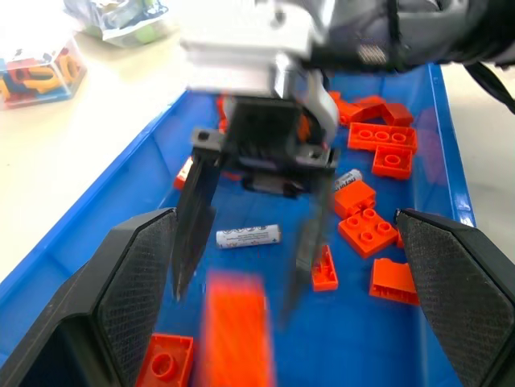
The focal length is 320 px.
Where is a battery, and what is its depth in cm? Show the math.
Location: (263, 234)
Opposite edges: (217, 240), (280, 233)
Apparent span = √((280 - 217)² + (240 - 233)²) = 63 px
Real span ≈ 4.6 cm
Depth = focal length × real span / apparent span = 320 × 4.6 / 63 = 23.4 cm
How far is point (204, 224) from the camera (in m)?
0.188
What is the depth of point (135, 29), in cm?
52.5
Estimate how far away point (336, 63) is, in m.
0.125
